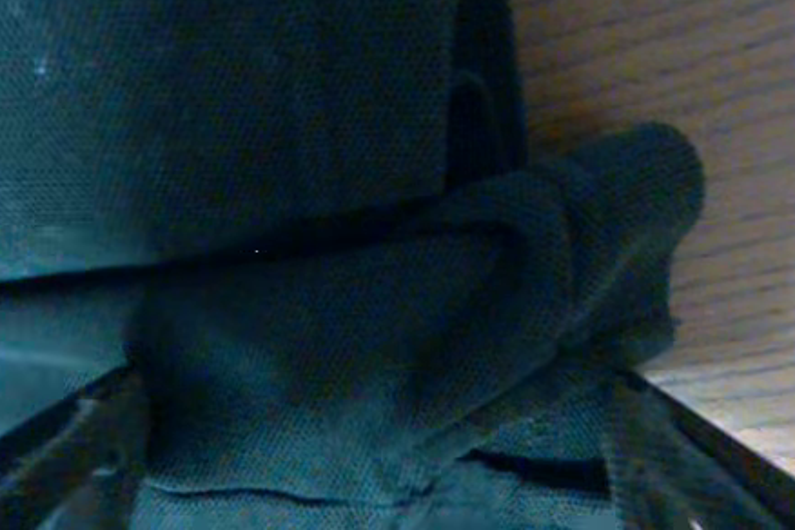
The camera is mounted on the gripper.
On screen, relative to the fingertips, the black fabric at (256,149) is higher.
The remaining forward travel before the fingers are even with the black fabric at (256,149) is 0.012 m.
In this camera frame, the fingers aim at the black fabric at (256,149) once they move up.
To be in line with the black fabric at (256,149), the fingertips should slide 0.018 m to the left.
